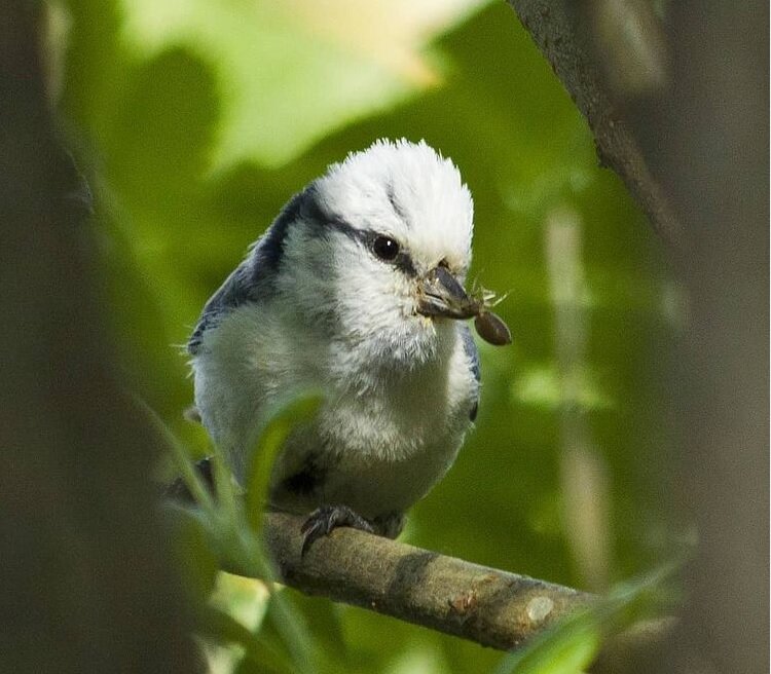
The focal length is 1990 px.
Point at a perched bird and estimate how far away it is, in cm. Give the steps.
Location: (352, 340)
Edges: (305, 550), (392, 143)
Size in pixels = sqrt((392 - 305)^2 + (550 - 143)^2) = 416 px
Actual size: about 7.5 cm
Distance = focal length * actual size / size in pixels = 1990 * 7.5 / 416 = 35.9 cm
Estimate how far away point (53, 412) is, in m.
0.18
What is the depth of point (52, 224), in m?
0.18
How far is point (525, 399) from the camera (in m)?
0.34
